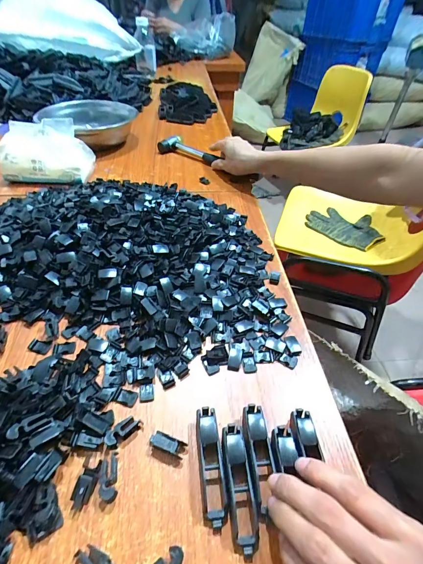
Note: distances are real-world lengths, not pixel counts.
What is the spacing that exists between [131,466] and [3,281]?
251 mm

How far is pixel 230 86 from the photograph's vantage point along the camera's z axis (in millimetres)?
1564

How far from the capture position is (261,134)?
2.259m

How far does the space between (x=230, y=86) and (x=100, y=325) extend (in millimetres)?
1665

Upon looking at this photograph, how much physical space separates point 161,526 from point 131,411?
0.082 meters

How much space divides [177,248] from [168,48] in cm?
132.2

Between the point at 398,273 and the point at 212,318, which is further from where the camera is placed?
the point at 398,273

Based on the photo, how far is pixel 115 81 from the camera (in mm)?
872

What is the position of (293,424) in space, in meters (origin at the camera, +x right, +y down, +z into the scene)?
(0.064, 0.113, 0.235)

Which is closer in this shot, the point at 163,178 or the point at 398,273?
the point at 163,178

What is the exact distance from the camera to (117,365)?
0.908ft

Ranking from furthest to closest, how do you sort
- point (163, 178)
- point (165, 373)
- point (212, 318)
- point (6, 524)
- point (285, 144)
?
point (285, 144), point (163, 178), point (212, 318), point (165, 373), point (6, 524)

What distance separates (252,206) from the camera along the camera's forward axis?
1.592 ft

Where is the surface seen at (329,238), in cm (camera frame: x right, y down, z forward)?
(31.3, -11.5, 79.0)

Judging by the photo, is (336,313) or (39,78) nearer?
(39,78)

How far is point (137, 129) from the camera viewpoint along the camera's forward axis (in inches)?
29.20

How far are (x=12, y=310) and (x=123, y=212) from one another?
0.176 metres

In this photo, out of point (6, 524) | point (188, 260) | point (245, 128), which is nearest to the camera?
point (6, 524)

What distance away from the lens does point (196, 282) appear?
0.347 meters

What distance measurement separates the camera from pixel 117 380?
0.877ft

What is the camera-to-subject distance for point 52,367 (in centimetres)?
26.9

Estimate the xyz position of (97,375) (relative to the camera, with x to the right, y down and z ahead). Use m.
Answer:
(-0.105, 0.085, 0.272)

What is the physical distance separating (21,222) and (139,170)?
249 mm
